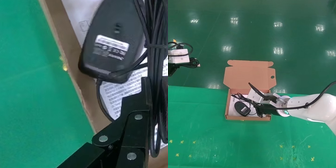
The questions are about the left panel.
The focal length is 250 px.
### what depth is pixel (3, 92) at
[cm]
26.8 centimeters

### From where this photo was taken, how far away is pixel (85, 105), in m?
0.259 meters

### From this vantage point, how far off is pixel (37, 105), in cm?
26.9 centimeters

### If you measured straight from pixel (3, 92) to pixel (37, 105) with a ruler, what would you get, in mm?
34 millimeters

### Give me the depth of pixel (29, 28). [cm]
28.4 centimeters

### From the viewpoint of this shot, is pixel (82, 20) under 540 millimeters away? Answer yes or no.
yes

